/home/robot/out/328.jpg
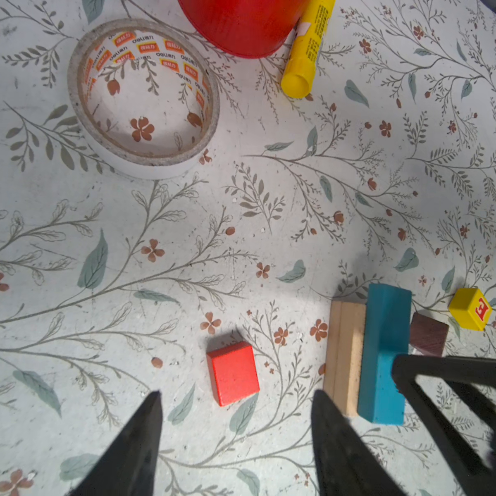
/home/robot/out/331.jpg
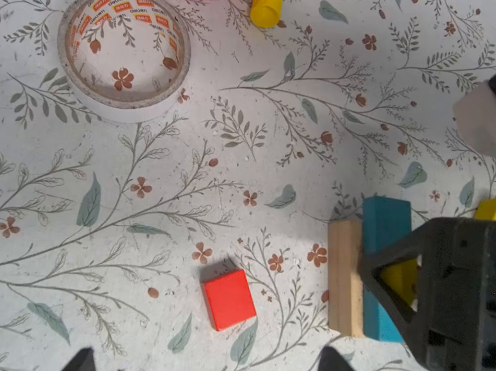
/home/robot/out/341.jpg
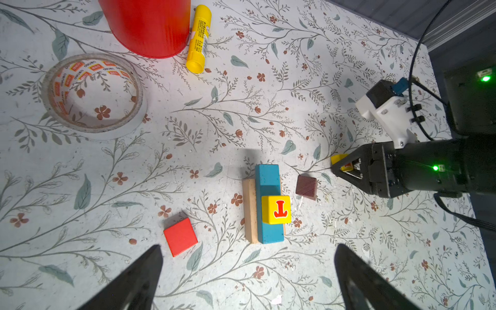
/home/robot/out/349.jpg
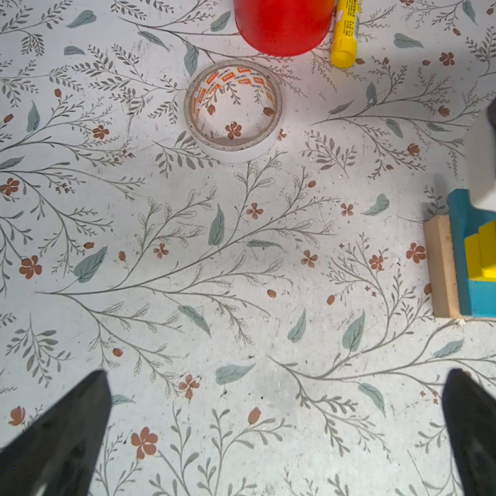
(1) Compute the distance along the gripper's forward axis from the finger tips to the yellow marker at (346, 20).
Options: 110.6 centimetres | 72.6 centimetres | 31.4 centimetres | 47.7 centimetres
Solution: 31.4 centimetres
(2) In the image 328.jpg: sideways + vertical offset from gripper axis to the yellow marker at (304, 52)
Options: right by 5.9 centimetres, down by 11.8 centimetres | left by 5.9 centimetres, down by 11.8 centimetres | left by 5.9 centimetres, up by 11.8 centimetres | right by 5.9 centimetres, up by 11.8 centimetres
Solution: right by 5.9 centimetres, up by 11.8 centimetres
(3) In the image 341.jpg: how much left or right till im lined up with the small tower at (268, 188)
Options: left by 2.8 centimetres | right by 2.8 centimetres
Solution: right by 2.8 centimetres
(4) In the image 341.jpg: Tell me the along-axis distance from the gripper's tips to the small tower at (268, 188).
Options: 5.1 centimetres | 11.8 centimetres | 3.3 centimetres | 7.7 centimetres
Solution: 11.8 centimetres
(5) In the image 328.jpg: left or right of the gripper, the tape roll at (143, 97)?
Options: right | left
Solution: left
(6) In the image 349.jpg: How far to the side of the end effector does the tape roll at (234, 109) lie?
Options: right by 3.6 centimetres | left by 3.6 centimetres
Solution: left by 3.6 centimetres
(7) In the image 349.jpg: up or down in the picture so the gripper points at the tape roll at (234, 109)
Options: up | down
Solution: up
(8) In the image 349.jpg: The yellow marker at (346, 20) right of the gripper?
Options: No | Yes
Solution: Yes
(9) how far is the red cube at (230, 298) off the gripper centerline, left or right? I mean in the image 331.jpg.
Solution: right by 1.9 centimetres
